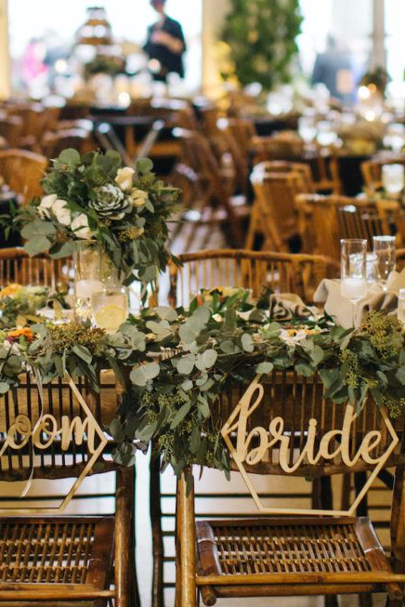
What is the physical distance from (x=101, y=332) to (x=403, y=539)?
0.70 meters

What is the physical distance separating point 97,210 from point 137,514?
61.9 inches

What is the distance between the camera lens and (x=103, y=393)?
3232 millimetres

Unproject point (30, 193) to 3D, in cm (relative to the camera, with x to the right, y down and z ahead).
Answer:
(-82, -52, 741)

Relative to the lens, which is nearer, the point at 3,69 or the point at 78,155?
the point at 78,155

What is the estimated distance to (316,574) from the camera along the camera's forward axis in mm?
2975

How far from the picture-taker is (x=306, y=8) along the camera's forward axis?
646 inches

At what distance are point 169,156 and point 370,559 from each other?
9722 mm

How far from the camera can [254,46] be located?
15686mm

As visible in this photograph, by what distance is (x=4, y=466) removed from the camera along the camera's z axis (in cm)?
310

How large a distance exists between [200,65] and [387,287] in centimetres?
1292

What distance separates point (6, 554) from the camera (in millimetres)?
3109

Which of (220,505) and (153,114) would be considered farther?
(153,114)

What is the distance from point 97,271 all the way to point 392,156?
4972mm

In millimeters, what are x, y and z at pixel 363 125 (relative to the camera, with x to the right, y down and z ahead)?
(967, -1063, 9347)

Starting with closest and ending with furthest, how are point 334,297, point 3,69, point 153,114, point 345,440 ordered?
1. point 345,440
2. point 334,297
3. point 153,114
4. point 3,69

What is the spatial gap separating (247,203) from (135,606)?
21.8ft

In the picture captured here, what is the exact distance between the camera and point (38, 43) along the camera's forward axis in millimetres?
16281

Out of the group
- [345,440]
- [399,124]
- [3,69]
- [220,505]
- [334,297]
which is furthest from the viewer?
[3,69]

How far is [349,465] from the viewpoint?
3.01 m

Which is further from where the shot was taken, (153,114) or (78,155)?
(153,114)

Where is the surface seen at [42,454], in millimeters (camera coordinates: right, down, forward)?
(-313, 292, 3082)

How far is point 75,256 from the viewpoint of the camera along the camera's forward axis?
11.1 ft
